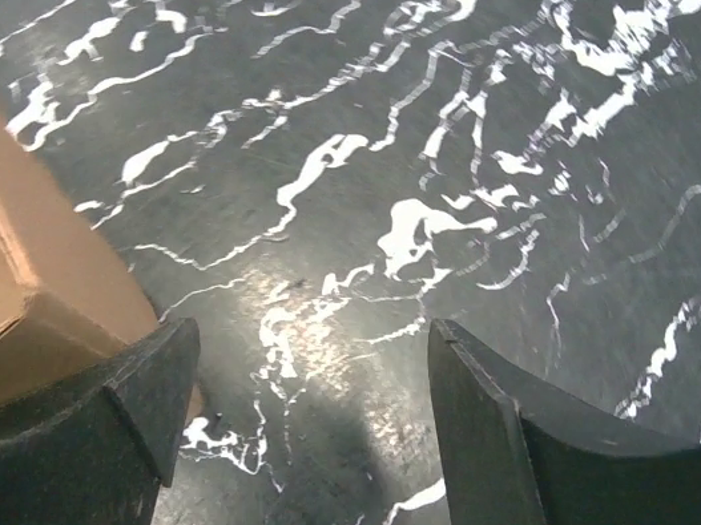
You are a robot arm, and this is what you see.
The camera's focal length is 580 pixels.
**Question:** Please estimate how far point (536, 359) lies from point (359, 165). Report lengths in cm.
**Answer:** 12.2

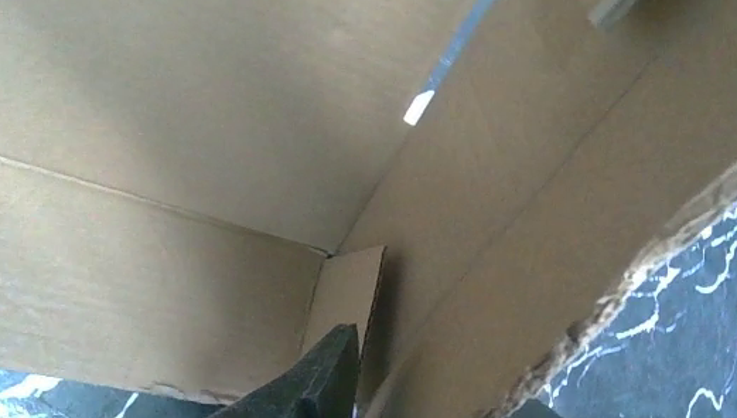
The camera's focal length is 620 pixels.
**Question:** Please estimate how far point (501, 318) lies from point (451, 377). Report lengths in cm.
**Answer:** 1.4

